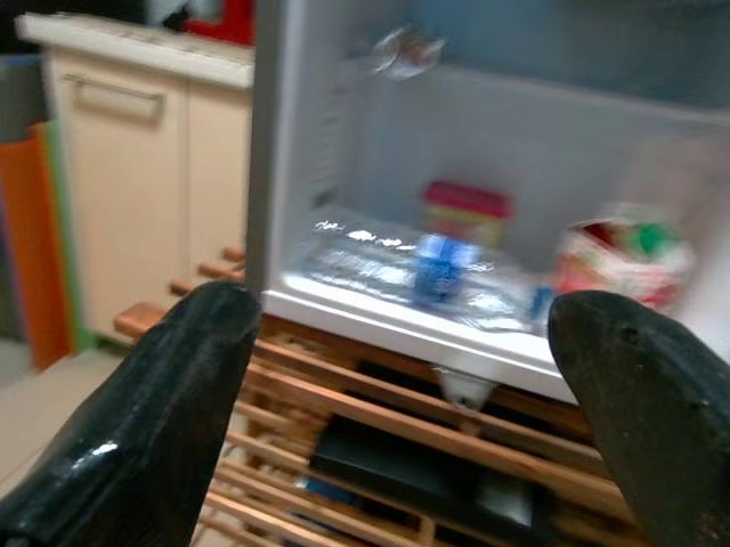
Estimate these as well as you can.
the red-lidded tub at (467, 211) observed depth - 42.6 cm
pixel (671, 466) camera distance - 6.7 cm
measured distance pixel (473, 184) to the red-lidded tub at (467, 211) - 5.8 cm
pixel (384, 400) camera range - 35.4 cm
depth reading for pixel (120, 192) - 93.5 cm
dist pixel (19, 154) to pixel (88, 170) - 11.5 cm
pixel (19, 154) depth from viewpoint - 88.7 cm
